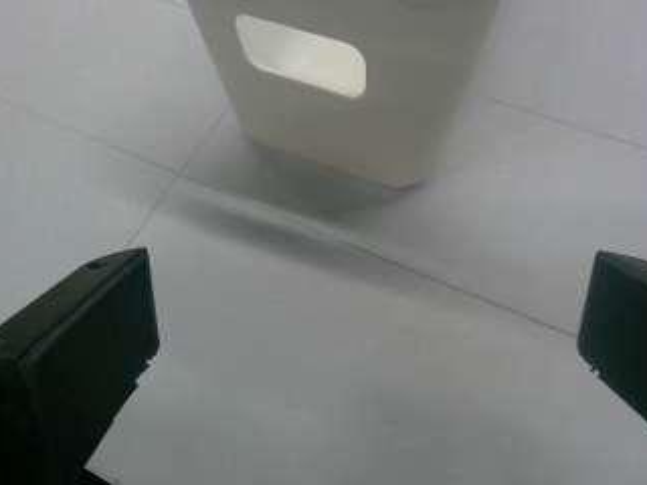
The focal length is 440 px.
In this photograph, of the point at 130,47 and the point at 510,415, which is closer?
the point at 510,415

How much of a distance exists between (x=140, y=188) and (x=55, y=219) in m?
0.037

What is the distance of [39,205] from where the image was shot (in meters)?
0.188

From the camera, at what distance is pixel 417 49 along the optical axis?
106 mm

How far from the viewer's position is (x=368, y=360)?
0.505 feet

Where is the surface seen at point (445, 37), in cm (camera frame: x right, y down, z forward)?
(2.9, -4.8, 10.2)

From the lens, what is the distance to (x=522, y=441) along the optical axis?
0.141 metres

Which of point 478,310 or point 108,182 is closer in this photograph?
point 478,310

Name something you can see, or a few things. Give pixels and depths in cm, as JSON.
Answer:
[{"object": "white bin", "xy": [352, 91], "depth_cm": 13.1}]

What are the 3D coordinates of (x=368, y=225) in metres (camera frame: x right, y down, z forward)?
(0.018, -0.007, 0.176)

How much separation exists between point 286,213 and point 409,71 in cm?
8.2

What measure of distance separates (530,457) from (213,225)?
14.0 centimetres

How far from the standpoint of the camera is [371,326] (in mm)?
159

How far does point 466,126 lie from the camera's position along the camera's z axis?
0.194 meters

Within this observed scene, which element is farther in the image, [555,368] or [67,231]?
[67,231]

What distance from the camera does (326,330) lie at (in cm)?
15.9

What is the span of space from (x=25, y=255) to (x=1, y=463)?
0.147m

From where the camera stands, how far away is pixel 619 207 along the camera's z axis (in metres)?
0.174
